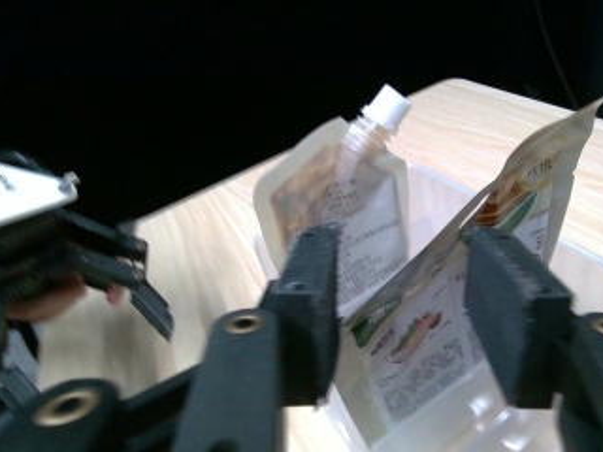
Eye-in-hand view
**How wide do my fingers need to spread to hold the white cap?**
1.7 cm

**distance from the packet located at x=411, y=353 to the white cap located at x=387, y=108?
A. 11.8 cm
B. 5.8 cm**
A

**Which of the packet located at x=411, y=353 and the white cap is at the front, depth-wise?
A. the packet
B. the white cap**
A

